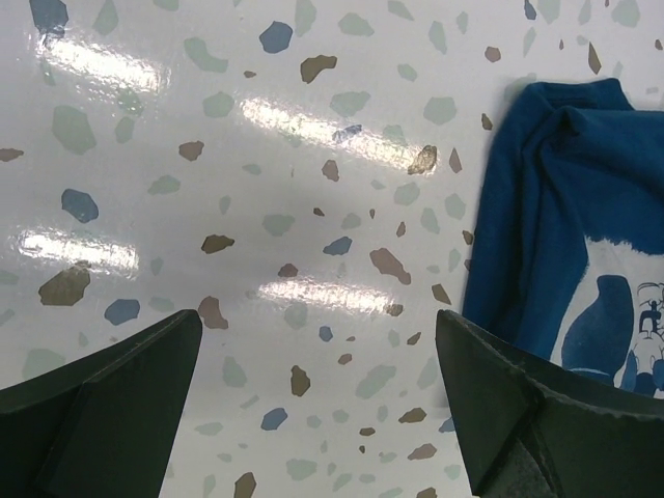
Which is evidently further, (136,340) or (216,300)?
(216,300)

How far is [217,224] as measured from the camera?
0.631ft

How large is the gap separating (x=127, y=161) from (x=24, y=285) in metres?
0.07

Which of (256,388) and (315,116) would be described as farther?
(256,388)

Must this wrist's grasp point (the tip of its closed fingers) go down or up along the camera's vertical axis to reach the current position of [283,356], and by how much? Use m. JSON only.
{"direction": "down", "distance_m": 0.032}

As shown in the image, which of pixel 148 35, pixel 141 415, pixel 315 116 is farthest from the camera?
pixel 315 116

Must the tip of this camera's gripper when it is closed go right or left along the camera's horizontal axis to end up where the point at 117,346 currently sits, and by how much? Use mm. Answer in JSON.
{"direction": "left", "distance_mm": 50}

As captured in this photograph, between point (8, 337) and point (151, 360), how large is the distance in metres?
0.12

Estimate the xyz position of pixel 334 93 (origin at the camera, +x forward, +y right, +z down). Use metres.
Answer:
(0.195, -0.002, -0.077)

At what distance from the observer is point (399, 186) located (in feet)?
0.71

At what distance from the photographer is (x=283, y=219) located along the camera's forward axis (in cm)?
20.2

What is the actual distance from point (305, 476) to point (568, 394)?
0.684 ft

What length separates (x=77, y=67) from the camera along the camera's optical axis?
16.2cm

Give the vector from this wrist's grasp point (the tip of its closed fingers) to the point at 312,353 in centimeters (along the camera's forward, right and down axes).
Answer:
(7.5, -0.6, 3.1)

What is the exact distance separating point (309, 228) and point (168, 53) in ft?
0.33

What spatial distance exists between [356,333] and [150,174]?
0.13 meters

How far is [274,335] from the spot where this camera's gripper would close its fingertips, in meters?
0.07

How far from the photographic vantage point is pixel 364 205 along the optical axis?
213 millimetres

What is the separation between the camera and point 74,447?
0.250 feet

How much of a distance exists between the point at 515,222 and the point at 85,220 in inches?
8.60

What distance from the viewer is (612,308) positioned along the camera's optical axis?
233 millimetres

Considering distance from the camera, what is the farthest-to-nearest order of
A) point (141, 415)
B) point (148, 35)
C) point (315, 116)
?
point (315, 116) > point (148, 35) > point (141, 415)

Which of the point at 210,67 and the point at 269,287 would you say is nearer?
the point at 210,67

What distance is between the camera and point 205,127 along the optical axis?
0.18 meters

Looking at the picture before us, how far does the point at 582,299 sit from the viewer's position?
221 millimetres

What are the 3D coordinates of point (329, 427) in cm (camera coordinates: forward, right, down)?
(23.8, -0.6, 10.4)

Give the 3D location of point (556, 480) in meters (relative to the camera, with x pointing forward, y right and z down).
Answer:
(0.069, 0.038, 0.039)
